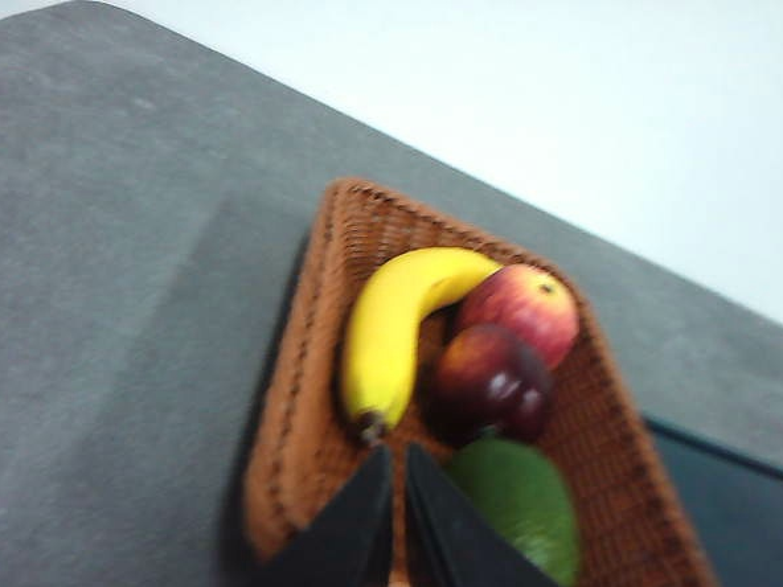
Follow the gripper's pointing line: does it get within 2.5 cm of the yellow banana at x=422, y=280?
no
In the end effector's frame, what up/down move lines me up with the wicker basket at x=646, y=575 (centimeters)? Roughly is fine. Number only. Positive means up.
-13
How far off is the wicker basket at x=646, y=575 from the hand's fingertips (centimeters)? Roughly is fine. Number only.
19
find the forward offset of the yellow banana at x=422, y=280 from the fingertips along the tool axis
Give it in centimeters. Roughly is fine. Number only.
25
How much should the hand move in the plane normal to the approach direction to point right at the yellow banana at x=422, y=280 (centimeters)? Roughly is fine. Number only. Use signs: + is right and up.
(1, -4)
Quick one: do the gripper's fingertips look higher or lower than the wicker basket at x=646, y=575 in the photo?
higher
